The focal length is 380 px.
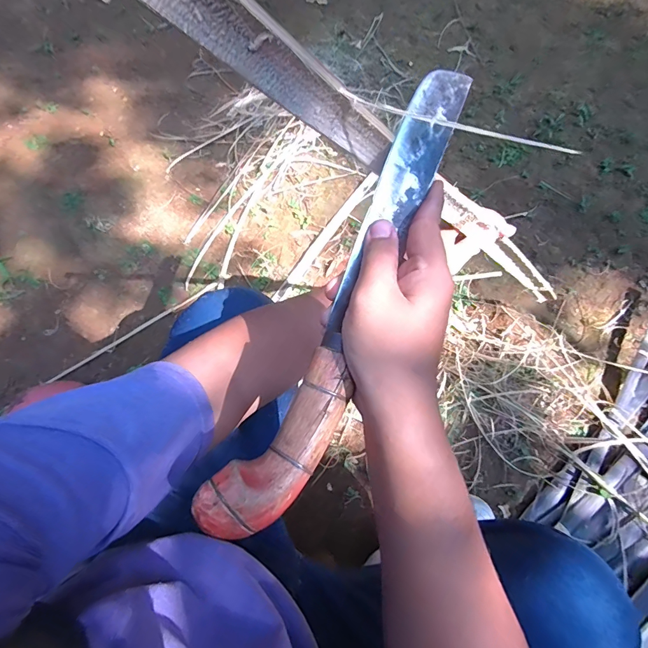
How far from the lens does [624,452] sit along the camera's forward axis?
749 millimetres

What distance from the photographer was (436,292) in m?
0.226

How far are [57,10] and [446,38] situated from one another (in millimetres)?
1327

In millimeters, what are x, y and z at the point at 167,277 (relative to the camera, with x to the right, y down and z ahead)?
(-395, -118, 952)

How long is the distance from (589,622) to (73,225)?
1.190 m

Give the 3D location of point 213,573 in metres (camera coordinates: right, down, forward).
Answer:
(-0.100, 0.226, 0.342)

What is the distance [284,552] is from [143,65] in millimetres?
1447

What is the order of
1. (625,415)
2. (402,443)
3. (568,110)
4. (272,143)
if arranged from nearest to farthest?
(402,443) → (625,415) → (272,143) → (568,110)

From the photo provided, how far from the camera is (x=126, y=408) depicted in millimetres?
252

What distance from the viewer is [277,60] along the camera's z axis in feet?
0.623

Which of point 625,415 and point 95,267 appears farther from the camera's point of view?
point 95,267

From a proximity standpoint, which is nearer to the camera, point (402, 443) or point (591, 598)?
point (402, 443)

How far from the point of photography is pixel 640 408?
80.4 cm

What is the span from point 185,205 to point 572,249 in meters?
1.032

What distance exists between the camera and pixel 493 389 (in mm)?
795

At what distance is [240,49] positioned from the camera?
0.591 feet

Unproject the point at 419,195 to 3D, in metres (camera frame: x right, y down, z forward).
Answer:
(0.068, -0.092, 0.271)

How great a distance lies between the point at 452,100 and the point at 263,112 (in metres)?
0.975

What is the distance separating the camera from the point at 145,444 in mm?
248

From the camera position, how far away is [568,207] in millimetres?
1056

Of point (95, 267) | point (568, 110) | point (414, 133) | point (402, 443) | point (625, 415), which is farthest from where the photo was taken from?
point (568, 110)

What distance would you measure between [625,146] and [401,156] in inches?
50.96

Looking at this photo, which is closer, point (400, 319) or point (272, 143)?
point (400, 319)
